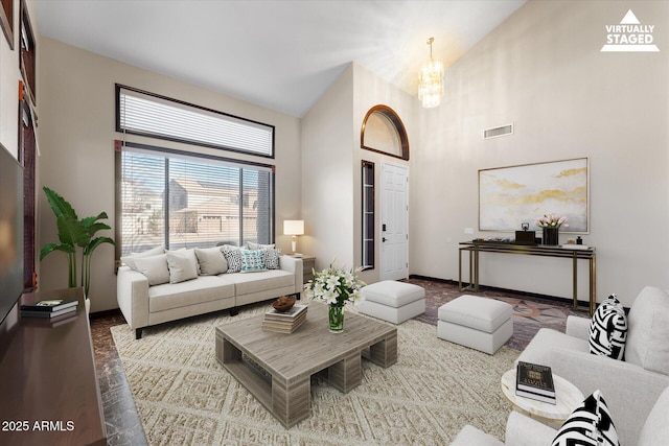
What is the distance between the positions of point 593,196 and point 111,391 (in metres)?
5.89

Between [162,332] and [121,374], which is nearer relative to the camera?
[121,374]

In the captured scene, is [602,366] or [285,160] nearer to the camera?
[602,366]

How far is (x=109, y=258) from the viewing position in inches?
149

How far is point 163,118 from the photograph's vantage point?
420 cm

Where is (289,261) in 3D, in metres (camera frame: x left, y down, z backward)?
(0.70, 0.60, -4.48)

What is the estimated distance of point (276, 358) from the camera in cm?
192

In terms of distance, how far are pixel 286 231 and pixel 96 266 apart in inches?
107

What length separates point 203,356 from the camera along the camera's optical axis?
264 centimetres

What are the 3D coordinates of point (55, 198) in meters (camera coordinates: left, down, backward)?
(3.03, -0.26, -3.16)

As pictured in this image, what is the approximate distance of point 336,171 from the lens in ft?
16.9

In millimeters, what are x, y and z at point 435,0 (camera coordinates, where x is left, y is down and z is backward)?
(-1463, -3229, -4211)

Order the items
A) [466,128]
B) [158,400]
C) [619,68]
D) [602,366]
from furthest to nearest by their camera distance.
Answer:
[466,128]
[619,68]
[158,400]
[602,366]

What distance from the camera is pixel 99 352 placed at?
274 cm

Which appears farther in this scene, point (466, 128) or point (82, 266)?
point (466, 128)

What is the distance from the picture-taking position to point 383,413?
1887 millimetres

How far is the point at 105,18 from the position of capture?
325 centimetres

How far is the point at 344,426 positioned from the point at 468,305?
1.80 metres

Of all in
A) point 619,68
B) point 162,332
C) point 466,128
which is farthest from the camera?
point 466,128

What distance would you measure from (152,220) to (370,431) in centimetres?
390

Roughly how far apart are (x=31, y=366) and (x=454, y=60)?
663 centimetres

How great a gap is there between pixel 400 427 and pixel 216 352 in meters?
1.62

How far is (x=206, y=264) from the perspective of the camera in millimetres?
4012
